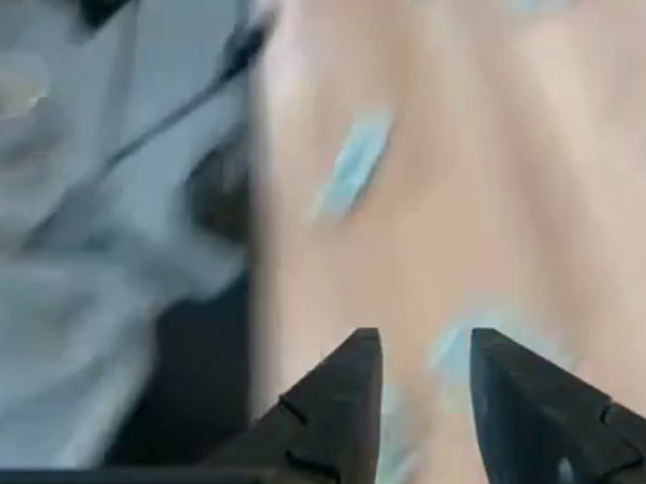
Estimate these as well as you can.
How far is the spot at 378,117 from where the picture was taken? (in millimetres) 358 mm
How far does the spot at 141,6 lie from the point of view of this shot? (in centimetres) 67.8 cm
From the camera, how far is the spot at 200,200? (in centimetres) 38.9 cm
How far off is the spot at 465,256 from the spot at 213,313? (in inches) 7.0 in
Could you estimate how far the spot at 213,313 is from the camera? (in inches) 15.0 in
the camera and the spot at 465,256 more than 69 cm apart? no
